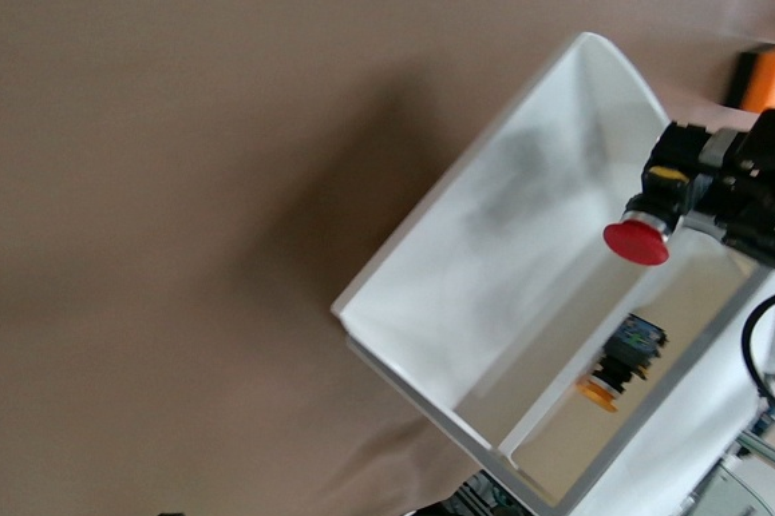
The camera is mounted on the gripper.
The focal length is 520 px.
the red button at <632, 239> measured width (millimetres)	27
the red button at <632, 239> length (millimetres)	44
